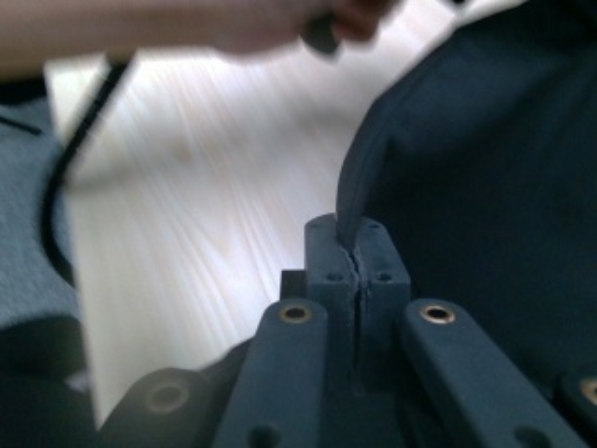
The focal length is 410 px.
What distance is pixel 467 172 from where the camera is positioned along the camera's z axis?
203mm

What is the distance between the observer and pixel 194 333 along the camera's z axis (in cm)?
18.3

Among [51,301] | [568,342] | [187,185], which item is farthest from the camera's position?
[51,301]

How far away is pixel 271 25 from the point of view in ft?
0.677

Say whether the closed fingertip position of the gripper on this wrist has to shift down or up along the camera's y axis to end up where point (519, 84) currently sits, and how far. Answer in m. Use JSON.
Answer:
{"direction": "up", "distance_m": 0.078}

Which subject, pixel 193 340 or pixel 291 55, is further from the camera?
pixel 291 55

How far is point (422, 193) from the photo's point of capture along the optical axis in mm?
204

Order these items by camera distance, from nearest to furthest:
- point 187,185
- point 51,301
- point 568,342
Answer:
point 568,342 < point 187,185 < point 51,301

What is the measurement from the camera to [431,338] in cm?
6.4

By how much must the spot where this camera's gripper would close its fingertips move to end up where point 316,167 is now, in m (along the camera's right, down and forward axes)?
(0.000, -0.039, 0.123)

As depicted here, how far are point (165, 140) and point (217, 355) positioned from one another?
0.149 meters

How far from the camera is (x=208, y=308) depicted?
0.189 m

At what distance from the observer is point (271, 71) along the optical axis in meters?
0.294

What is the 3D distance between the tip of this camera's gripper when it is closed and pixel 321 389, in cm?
6.1

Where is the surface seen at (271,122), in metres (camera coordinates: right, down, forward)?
(-0.017, -0.066, 0.262)

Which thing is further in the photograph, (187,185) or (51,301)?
(51,301)

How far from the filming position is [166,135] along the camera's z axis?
0.265 metres

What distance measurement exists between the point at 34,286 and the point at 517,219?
3.966 ft

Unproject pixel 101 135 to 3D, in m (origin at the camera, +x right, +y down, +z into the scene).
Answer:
(-0.131, -0.059, 0.272)

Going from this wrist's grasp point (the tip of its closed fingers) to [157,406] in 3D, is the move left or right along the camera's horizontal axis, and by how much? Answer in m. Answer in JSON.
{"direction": "left", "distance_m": 0.029}

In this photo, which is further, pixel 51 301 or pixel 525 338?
pixel 51 301

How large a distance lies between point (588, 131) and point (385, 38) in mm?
163

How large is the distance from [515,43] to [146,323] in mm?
228

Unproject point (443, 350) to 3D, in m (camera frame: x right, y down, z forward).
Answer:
(0.022, 0.019, 0.061)

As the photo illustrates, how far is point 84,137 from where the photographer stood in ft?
0.805
